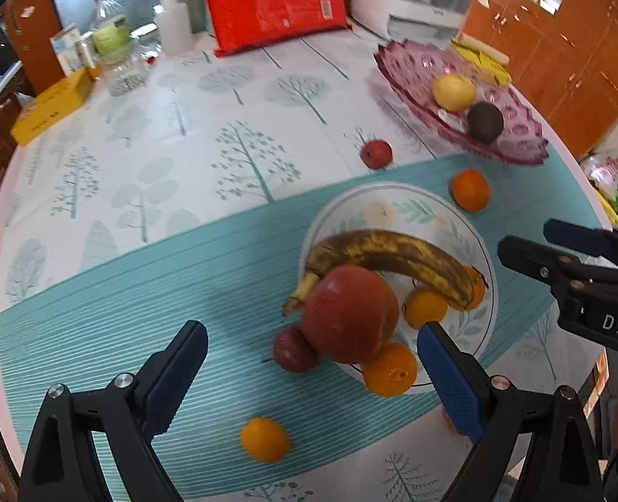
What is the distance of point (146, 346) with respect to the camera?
0.190m

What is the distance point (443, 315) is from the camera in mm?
200

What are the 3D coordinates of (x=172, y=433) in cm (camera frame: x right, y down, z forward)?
(-10.9, 14.7, 16.4)

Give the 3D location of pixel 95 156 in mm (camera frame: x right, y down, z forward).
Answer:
(-287, -126, 267)

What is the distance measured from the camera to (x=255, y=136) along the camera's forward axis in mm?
288

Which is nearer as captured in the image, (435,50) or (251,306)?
(251,306)

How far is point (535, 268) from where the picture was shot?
10.7cm

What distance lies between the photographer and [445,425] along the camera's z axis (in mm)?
181

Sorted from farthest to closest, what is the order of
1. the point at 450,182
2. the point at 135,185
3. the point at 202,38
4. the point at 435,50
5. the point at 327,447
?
the point at 202,38 → the point at 435,50 → the point at 450,182 → the point at 135,185 → the point at 327,447

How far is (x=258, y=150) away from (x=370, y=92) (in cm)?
19.9

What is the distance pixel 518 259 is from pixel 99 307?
32.5 centimetres

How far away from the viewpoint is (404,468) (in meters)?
0.165

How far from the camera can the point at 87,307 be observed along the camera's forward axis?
0.195 metres

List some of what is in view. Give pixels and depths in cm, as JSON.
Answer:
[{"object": "red-yellow apple", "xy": [348, 312], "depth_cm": 15.8}, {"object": "dark red lychee", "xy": [292, 348], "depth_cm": 17.5}]

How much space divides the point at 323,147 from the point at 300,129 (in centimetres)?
3.9

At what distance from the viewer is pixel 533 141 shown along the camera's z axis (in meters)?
0.270

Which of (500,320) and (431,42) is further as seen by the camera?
(431,42)

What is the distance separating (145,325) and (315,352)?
0.145m
